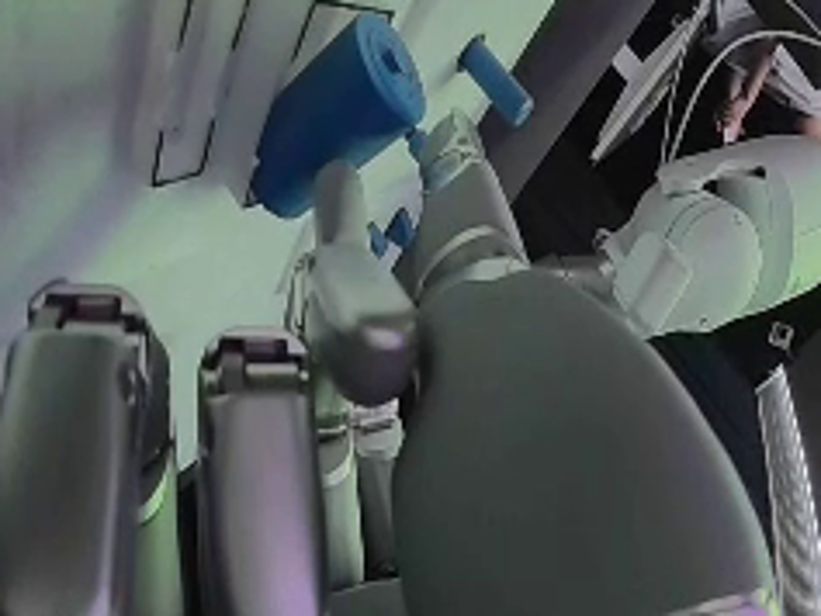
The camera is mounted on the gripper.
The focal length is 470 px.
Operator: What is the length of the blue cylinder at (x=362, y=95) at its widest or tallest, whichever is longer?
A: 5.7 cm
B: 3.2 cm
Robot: A
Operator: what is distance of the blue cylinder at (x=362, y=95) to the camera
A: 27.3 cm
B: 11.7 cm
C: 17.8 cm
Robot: B
